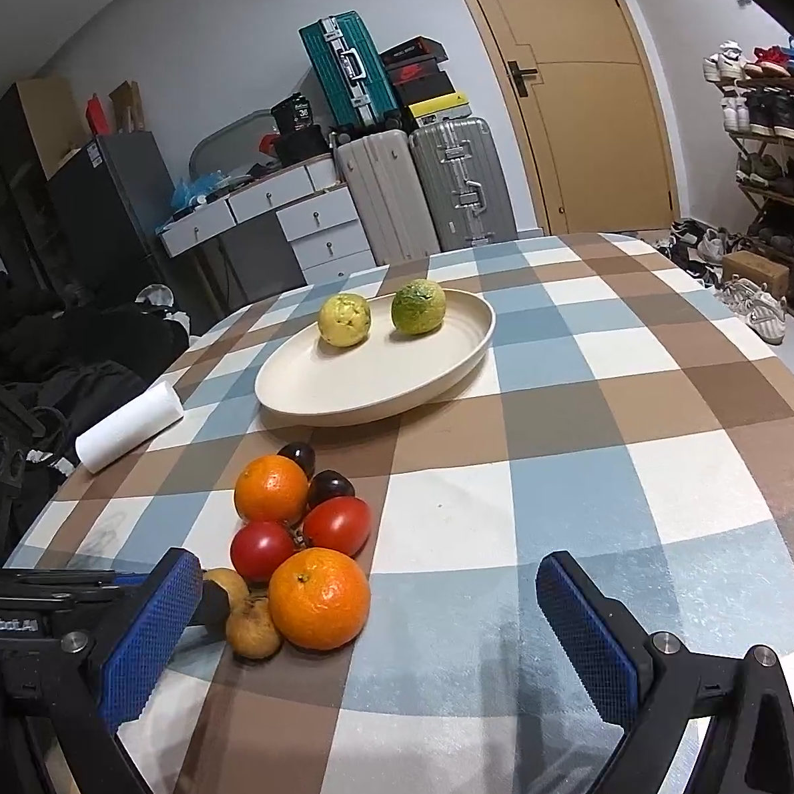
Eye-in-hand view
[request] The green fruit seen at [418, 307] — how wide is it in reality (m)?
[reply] 0.046
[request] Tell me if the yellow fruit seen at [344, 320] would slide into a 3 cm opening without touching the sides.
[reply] no
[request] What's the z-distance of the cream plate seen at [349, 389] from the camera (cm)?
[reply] 31.3
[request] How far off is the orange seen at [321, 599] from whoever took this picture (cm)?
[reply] 14.0
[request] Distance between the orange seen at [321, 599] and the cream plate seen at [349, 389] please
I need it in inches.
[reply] 7.8
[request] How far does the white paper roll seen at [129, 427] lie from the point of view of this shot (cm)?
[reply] 36.0
